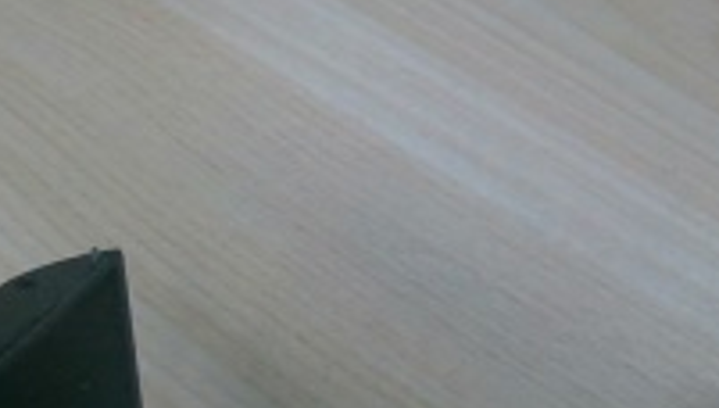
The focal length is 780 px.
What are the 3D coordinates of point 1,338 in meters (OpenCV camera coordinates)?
(-0.029, 0.011, 0.068)

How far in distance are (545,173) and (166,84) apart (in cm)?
6.9

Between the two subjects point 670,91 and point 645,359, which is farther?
point 670,91

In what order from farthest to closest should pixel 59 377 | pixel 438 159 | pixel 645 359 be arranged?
pixel 438 159 → pixel 645 359 → pixel 59 377

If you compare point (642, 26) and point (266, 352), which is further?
point (642, 26)

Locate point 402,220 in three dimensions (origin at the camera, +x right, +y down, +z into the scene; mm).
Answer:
(7, 3, 125)

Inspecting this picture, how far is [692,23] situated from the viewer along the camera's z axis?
5.57 inches

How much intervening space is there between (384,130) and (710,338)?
2.46 inches

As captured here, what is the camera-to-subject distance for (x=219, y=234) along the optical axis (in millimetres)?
127

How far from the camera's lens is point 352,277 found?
12.1cm

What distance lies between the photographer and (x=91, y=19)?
0.502ft

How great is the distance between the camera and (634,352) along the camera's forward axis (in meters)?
0.111

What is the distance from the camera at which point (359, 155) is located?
13.2cm

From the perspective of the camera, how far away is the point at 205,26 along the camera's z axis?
150mm

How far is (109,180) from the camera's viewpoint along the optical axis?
134 mm

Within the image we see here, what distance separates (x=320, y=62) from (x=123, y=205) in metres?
0.042

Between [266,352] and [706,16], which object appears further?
[706,16]

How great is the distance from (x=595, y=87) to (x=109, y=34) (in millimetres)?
90

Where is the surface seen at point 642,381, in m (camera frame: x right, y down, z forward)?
(0.041, 0.026, 0.109)

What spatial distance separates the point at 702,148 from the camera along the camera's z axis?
0.127 metres

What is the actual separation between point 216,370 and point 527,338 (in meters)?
0.046

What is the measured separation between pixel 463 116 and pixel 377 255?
30 millimetres

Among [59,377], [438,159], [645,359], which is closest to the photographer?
[59,377]
